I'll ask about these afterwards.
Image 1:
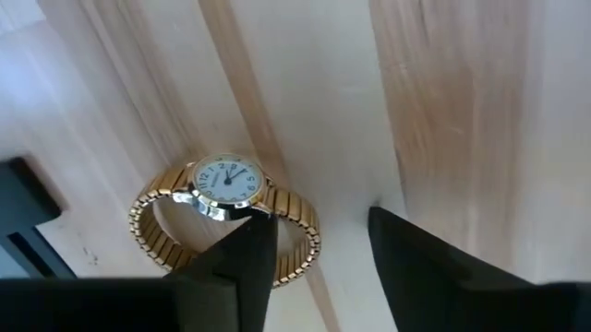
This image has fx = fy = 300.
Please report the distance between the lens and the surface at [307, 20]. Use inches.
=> Roughly 3.1 inches
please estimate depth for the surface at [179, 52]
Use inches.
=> Roughly 3.3 inches
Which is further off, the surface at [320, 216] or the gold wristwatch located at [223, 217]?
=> The surface at [320, 216]
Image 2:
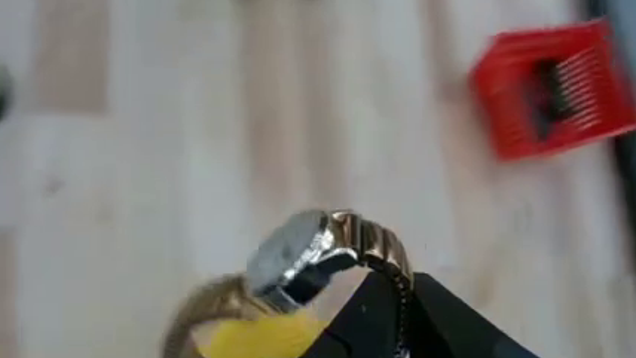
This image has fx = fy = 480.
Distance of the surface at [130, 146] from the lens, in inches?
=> Roughly 13.0 inches
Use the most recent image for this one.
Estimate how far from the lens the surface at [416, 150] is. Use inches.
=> Roughly 16.2 inches
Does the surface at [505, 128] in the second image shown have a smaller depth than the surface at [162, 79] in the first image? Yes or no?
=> No
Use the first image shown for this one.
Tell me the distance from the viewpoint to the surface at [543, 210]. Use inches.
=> Roughly 4.0 inches
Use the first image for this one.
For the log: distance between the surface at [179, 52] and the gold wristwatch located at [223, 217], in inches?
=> Roughly 1.9 inches
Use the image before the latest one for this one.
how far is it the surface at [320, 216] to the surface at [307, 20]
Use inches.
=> Roughly 2.5 inches
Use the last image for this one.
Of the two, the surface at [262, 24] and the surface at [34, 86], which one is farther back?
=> The surface at [262, 24]
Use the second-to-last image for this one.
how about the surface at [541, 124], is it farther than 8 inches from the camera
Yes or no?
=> No
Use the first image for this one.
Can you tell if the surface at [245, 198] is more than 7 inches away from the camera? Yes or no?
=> No
